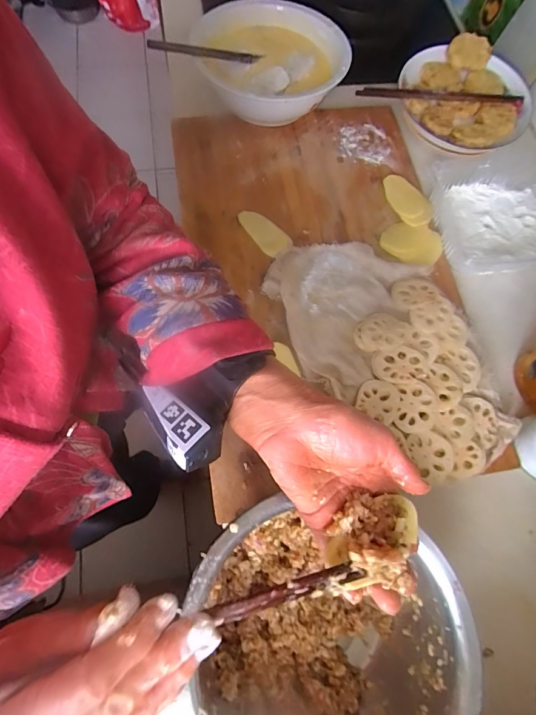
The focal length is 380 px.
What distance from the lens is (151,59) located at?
1.779 m

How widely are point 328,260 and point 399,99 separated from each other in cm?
30.0

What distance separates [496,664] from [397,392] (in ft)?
0.950

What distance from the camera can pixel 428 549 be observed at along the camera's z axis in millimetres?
329

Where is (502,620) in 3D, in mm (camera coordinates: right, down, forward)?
(253, 282, 425)

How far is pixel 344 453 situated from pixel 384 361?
246mm

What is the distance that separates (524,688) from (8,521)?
1.706 feet

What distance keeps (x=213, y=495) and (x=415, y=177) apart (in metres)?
0.534

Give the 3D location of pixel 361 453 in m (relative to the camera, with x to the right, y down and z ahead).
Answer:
(0.058, 0.059, 0.240)

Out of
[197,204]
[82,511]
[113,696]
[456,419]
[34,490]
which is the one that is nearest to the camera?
[113,696]

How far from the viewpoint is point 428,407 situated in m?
0.442

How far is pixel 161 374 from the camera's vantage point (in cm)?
24.7

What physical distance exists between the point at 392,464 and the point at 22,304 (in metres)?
0.235

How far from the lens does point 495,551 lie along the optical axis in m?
0.446

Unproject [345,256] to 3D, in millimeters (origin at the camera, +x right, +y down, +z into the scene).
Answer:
(106, -139, 509)

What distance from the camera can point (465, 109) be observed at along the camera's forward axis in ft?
1.953

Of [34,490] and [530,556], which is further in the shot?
[530,556]

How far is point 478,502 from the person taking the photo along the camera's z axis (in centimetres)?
45.4

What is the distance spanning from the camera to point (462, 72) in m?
0.628

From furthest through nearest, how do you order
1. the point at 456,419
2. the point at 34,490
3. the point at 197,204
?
1. the point at 197,204
2. the point at 456,419
3. the point at 34,490

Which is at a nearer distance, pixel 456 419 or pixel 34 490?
pixel 34 490

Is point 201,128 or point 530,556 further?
point 201,128

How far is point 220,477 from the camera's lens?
409mm
